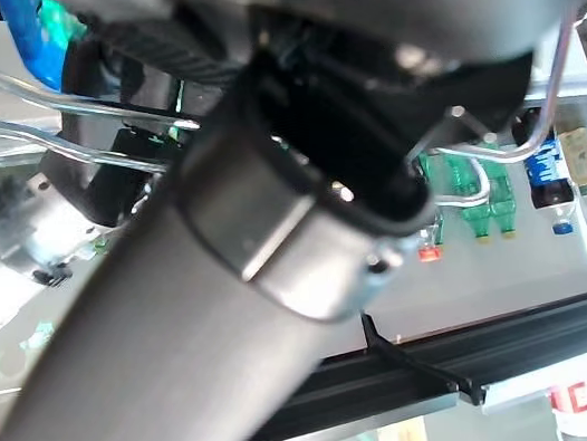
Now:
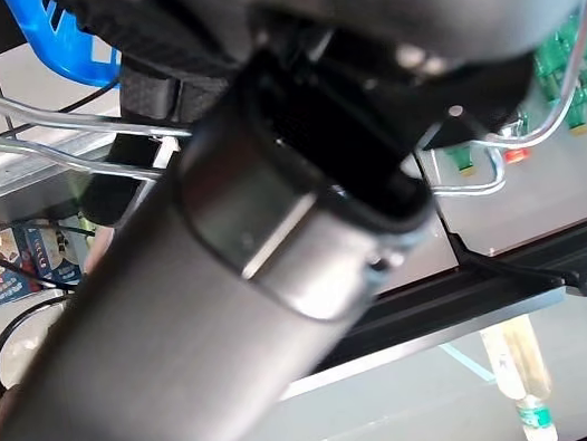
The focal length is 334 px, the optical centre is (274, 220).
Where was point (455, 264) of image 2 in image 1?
[365, 346]
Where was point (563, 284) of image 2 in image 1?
[457, 389]
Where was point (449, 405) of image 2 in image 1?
out of view
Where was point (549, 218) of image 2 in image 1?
[451, 314]
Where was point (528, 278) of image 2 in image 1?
[427, 376]
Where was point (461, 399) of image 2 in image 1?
out of view
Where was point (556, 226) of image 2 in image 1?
[456, 323]
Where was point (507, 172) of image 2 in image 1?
[420, 265]
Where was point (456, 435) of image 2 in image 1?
out of view
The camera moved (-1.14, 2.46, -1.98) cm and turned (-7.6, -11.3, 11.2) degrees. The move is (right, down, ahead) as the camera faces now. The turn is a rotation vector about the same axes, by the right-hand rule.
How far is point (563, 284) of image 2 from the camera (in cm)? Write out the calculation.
Match in image 1: (457, 389)
Lens distortion: small
With the camera's turn undone = (457, 389) rotated by (7.6, 11.3, -11.2) degrees = (570, 309)
Disparity in y = 309 - 284 = 25 px
Pixels from centre = 309 - 220 = 89 px
Depth = (focal length * move down - pixels from centre * move ahead) / disparity = (334 * 2.46 - 89 * (-1.98)) / 25 = (821.64 - (-176.22)) / 25 = 997.86 / 25 = 39.9 cm
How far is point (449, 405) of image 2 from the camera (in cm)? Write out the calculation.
Match in image 1: out of view, so can't triangulate
Depth by eye ≈ 63.9 cm
